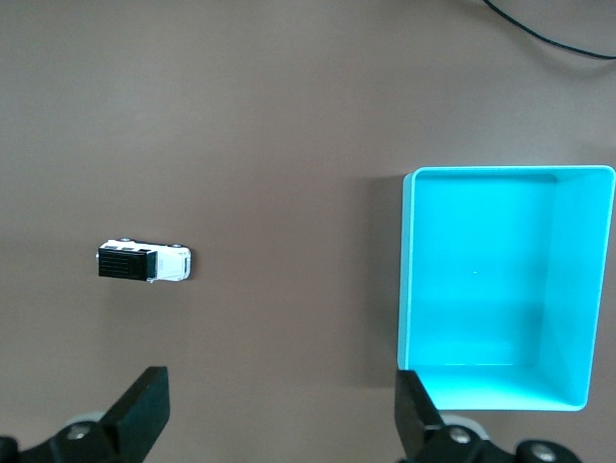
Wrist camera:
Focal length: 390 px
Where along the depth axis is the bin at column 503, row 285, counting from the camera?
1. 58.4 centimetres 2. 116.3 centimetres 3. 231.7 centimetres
1

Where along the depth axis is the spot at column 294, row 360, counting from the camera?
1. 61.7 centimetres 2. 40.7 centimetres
1

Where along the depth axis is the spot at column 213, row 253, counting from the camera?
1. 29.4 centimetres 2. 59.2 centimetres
2

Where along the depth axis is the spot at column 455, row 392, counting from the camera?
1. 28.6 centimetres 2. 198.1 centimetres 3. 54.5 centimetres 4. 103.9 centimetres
3

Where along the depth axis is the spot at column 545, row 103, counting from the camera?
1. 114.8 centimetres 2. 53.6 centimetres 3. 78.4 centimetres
2

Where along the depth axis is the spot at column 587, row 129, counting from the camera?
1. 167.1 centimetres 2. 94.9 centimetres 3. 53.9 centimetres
3

